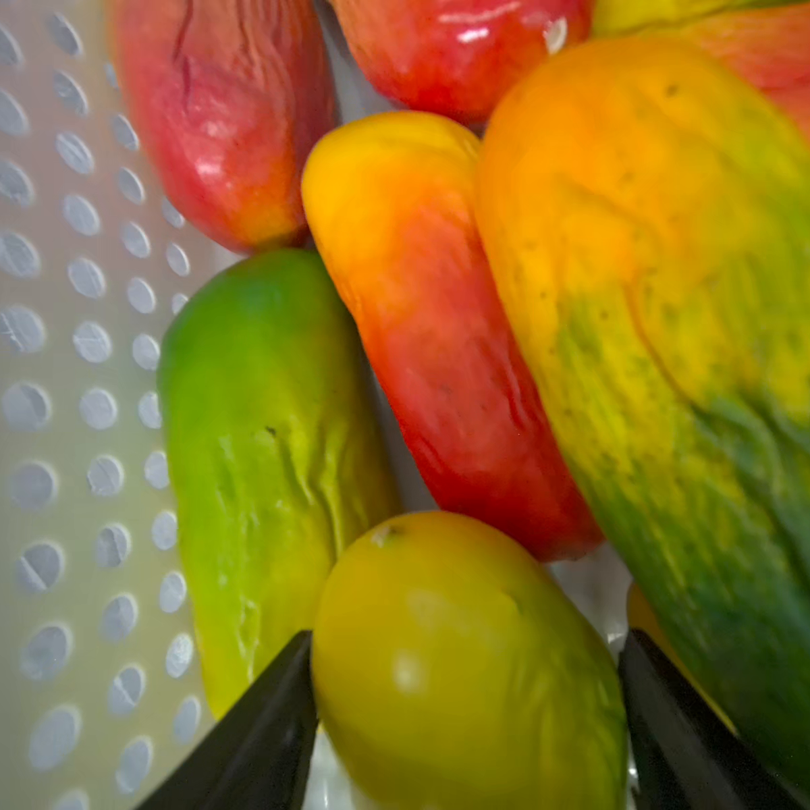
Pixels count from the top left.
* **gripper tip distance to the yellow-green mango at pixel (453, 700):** 29 millimeters
